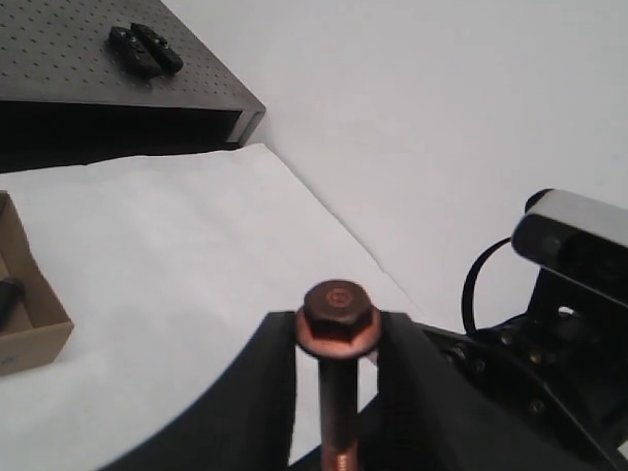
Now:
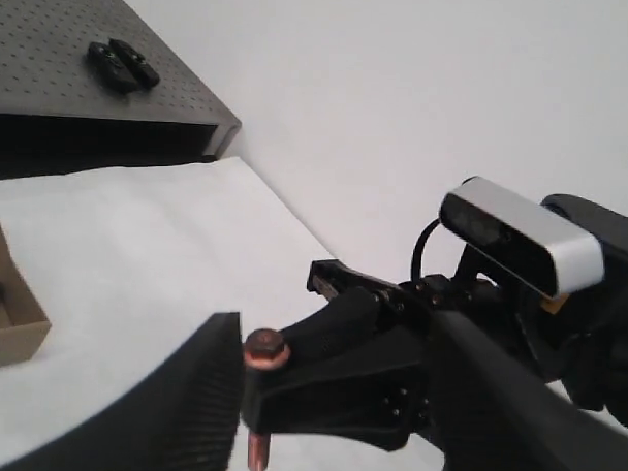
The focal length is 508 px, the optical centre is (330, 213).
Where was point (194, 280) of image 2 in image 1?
[221, 274]
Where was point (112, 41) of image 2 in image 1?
[133, 26]
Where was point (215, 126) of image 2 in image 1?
[239, 112]
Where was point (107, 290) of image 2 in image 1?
[132, 287]
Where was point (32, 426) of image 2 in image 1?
[55, 434]
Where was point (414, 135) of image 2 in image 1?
[450, 120]
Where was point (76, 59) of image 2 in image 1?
[98, 44]
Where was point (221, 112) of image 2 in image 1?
[245, 97]
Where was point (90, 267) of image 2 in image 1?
[114, 262]
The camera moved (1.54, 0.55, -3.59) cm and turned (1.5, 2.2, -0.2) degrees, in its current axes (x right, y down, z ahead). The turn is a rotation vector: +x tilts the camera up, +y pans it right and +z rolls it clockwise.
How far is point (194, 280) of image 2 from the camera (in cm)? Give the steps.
In image 1: (221, 274)
Lens distortion: small
Without the rotation = (221, 274) rotated by (-1.5, -2.2, 0.2) degrees = (200, 288)
Parallax in y = 288 - 280 = 8 px, too small to triangulate
Depth ≈ 63.3 cm
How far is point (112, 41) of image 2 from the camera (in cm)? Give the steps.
In image 1: (133, 26)
Lens distortion: small
Without the rotation = (133, 26) rotated by (-1.5, -2.2, 0.2) degrees = (113, 37)
Parallax in y = 37 - 41 = -4 px, too small to triangulate
Depth ≈ 79.0 cm
